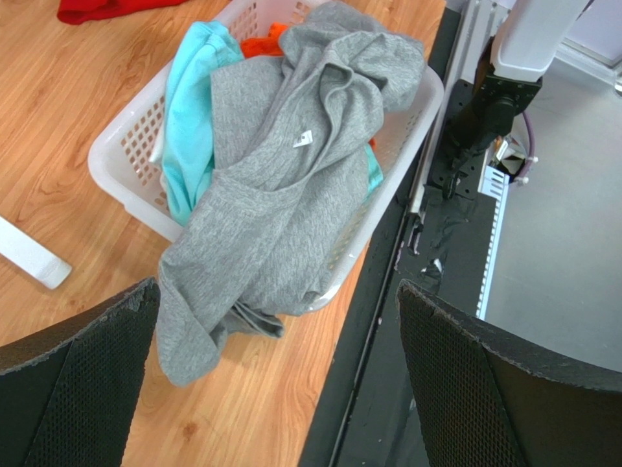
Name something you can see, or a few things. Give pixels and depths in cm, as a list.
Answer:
- t-shirt [287, 194]: 34.6 cm

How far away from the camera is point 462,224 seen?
578 millimetres

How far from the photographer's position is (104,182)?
0.363m

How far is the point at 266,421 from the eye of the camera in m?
0.432

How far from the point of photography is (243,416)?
0.428m

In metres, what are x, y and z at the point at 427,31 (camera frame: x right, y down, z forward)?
(0.189, -0.328, 0.699)

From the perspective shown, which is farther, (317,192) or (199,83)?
(199,83)

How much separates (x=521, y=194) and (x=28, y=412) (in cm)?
66.2

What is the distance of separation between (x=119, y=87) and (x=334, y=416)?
0.471 meters

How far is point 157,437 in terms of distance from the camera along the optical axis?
1.309 feet

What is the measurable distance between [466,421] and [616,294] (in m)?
0.642

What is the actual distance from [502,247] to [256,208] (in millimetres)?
400

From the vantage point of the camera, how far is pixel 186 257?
0.298 meters

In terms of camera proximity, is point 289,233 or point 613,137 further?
point 613,137

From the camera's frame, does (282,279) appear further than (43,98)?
No

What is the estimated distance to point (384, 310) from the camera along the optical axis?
0.510 metres

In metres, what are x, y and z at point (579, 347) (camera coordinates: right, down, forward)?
(0.344, 0.147, 0.562)

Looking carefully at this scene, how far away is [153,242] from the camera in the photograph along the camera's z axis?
462 millimetres
